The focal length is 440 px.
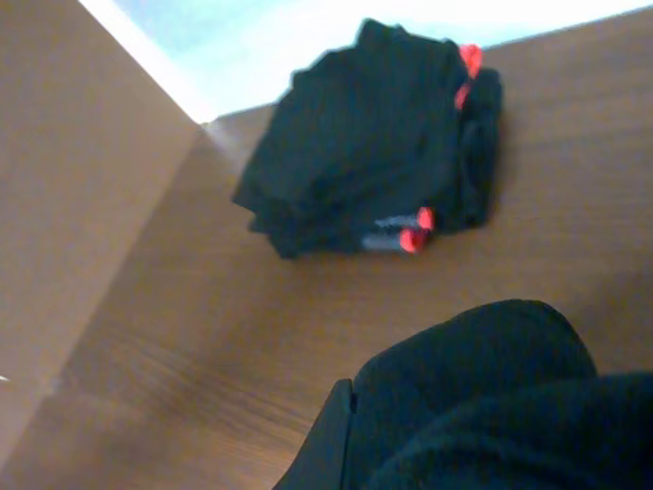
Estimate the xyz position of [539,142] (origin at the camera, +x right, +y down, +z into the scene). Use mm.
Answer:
(178, -86, 353)

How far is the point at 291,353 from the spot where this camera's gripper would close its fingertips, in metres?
0.28

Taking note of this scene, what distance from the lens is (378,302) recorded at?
1.150ft

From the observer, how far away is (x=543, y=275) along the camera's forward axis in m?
0.29

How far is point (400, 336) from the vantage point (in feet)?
1.06

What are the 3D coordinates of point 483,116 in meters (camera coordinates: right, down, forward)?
(0.131, -0.107, 0.355)

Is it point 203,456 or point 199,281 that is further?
point 199,281

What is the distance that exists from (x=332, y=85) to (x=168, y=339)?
0.989 feet

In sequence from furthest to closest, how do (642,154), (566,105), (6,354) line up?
(6,354) → (566,105) → (642,154)

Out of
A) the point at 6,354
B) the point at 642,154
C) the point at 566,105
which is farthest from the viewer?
the point at 6,354

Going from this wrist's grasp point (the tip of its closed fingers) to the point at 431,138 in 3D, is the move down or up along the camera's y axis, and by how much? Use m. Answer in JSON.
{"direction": "up", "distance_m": 0.115}

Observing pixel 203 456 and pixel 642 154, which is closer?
pixel 642 154

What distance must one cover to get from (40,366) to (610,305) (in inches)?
22.37

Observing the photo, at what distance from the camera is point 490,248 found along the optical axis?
12.74 inches

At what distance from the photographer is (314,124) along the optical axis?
402 mm

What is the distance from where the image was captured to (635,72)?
0.34m

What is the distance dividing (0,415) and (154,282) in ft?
0.65

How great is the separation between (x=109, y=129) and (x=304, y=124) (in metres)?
0.32

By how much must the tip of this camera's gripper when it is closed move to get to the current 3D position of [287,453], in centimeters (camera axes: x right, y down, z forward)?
(-3.6, 11.6, 22.6)

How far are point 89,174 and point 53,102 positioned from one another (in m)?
0.09

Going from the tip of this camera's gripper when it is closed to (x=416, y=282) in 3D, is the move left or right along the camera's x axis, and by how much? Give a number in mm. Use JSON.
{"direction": "right", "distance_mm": 63}

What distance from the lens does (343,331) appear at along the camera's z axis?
354 mm

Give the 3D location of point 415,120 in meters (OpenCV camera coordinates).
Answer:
(0.070, -0.097, 0.339)

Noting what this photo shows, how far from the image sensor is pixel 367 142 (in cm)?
35.3

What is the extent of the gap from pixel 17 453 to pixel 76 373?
91mm

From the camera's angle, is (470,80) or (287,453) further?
(470,80)

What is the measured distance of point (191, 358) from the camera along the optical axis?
431 millimetres
